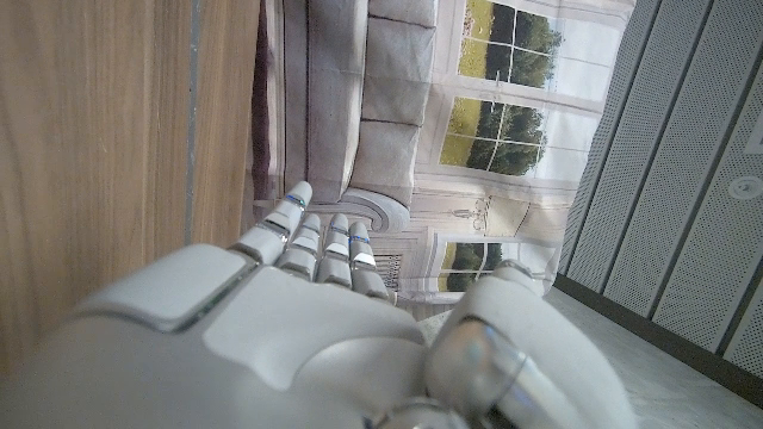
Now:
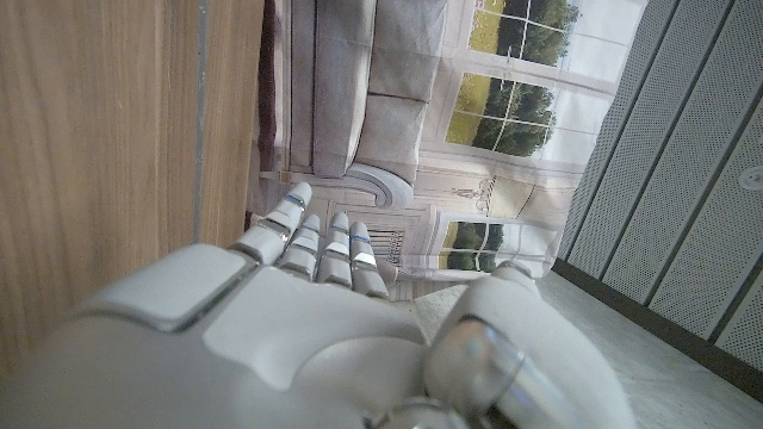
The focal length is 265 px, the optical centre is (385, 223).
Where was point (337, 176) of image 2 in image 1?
[333, 202]
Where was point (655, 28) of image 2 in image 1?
[633, 48]
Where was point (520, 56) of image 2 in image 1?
[508, 80]
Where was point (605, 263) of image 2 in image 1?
[605, 277]
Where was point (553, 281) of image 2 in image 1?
[555, 298]
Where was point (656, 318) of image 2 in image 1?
[661, 332]
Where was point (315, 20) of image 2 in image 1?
[307, 52]
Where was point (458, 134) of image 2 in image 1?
[452, 155]
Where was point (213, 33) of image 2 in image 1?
[205, 70]
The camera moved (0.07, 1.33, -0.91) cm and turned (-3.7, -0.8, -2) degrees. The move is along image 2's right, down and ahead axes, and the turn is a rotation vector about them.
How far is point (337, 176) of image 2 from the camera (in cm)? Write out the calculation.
In image 1: (333, 202)
Lens distortion: small
Corrected for the turn = (333, 202) rotated by (3.7, 0.8, 2) degrees = (338, 183)
Disparity in y = 183 - 176 = 7 px, too small to triangulate
Estimated depth ≈ 63.9 cm
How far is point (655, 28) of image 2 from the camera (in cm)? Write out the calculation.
In image 1: (633, 48)
Lens distortion: small, but non-square pixels can throw off triangulation
Estimated depth ≈ 123.3 cm
